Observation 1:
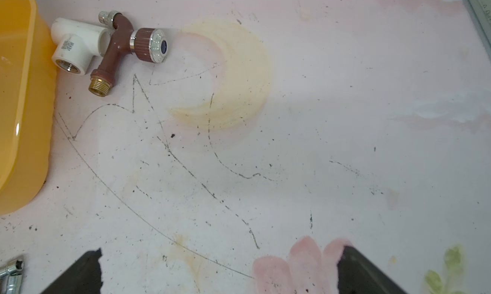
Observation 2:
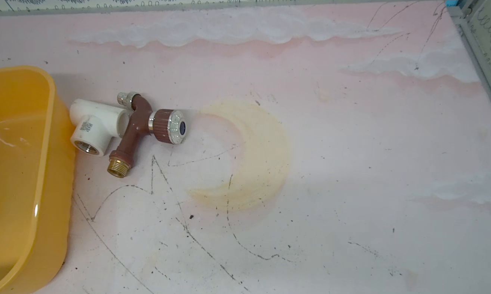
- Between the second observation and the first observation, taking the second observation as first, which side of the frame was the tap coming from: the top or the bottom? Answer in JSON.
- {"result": "the bottom"}
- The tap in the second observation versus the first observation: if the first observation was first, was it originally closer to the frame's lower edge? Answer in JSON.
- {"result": "no"}
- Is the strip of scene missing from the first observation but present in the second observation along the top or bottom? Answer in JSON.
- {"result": "top"}
